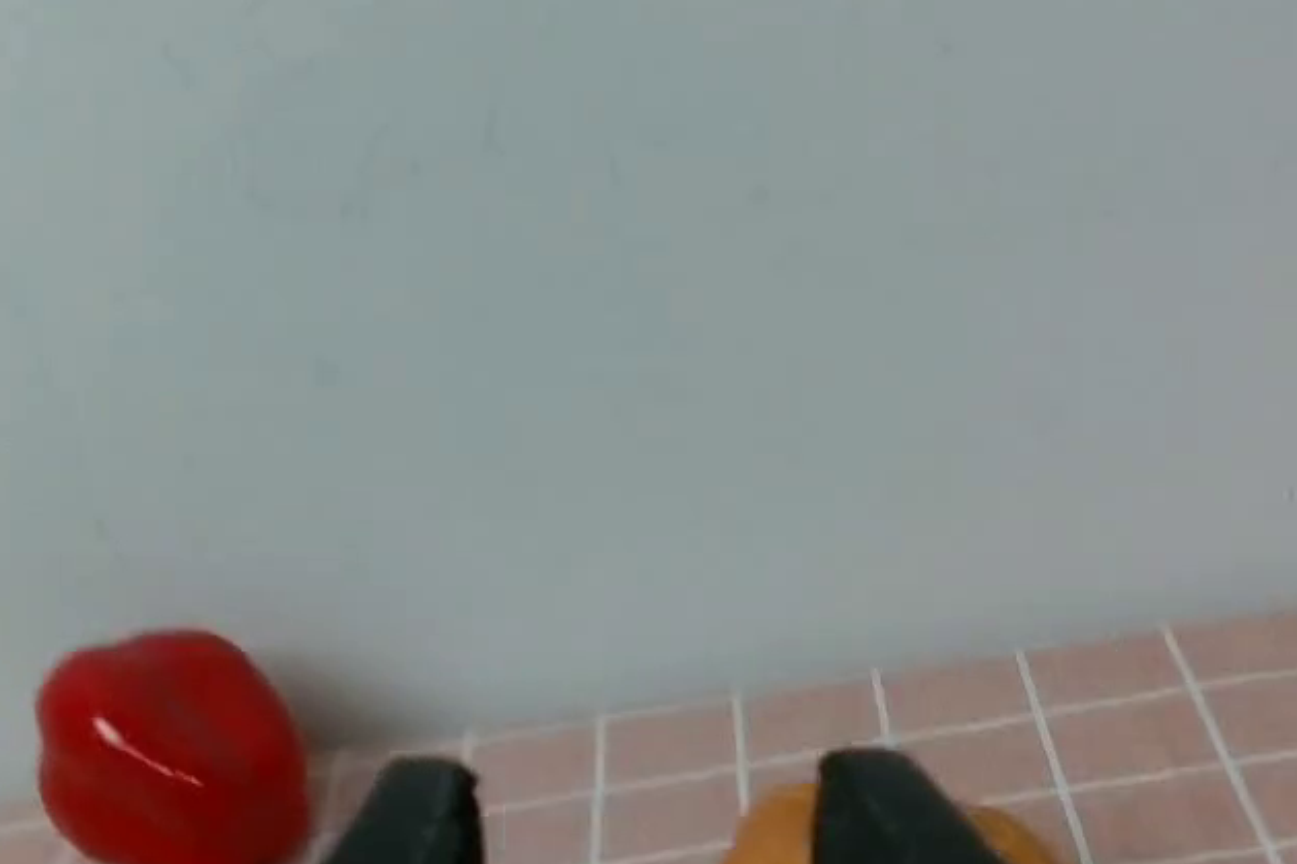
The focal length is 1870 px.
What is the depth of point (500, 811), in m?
0.582
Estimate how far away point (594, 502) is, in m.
0.586
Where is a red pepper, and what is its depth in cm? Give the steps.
Location: (176, 759)
Edges: (41, 768), (304, 756)
Size in the image = sqrt((304 - 41)**2 + (768 - 756)**2) = 263 px
Physical size ~ 7.9 cm
Distance from the camera = focal length * physical size / size in the image = 1870 * 7.9 / 263 = 56.2 cm
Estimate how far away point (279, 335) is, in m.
0.566
